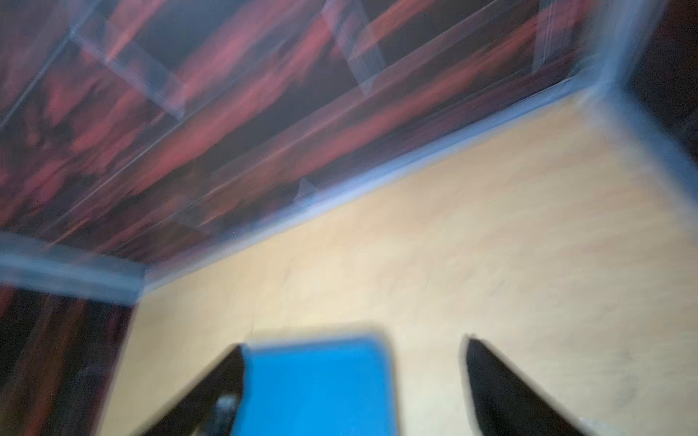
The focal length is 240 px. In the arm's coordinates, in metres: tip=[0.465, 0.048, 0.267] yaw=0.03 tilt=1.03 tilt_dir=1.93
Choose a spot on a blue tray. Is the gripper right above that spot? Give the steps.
Blue tray: at (317, 384)
Going straight down, the gripper lands at: (455, 354)
Error right in the picture ~ -0.200 m
Error up in the picture ~ -0.039 m
Picture right, in the arm's axes = (cos(yaw), sin(yaw)) = (cos(0.03), sin(0.03)) = (1.000, 0.030)
Picture up, in the arm's axes = (-sin(yaw), cos(yaw)) = (-0.030, 1.000)
Move = error right * picture right + error up * picture up = -0.200 * (1.000, 0.030) + (-0.039) * (-0.030, 1.000) = (-0.199, -0.045) m
Target = tip + move = (0.465, 0.048) + (-0.199, -0.045) = (0.266, 0.003) m
Distance to move = sqrt((-0.199)**2 + (-0.045)**2) = 0.204 m
Lined up (within 0.02 m)? 0.204 >= 0.02, so no
